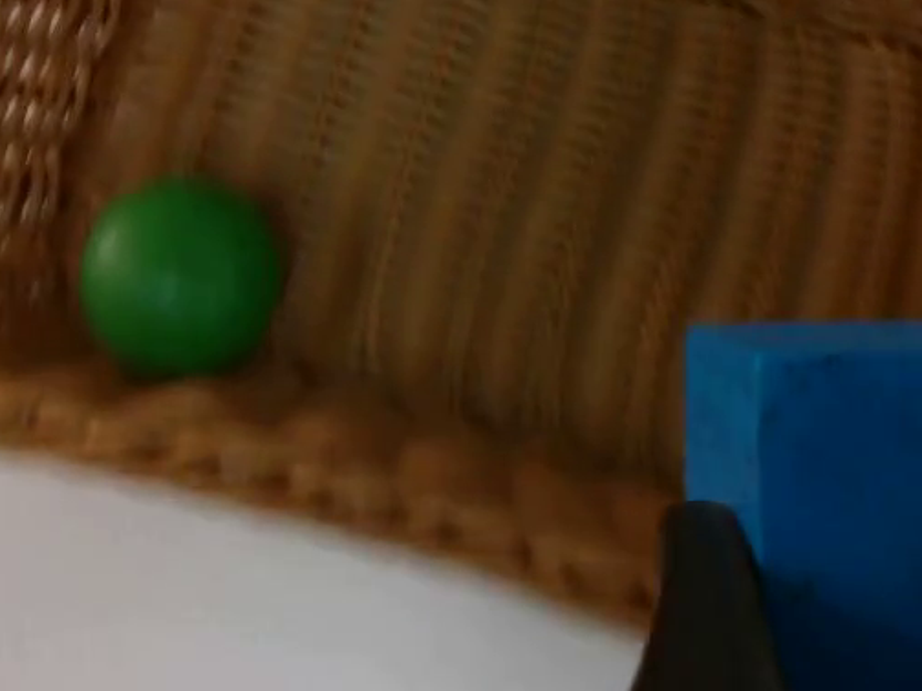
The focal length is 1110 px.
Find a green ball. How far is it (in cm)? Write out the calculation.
Location: (182, 275)
Edges: (182, 178), (182, 377)
Apparent span = 377 - 178 = 199 px
Actual span ≈ 4.3 cm
Distance = focal length * actual span / apparent span = 1110 * 4.3 / 199 = 24.0 cm
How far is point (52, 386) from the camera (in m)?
0.227
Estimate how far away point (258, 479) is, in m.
0.215
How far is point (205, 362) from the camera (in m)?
0.241
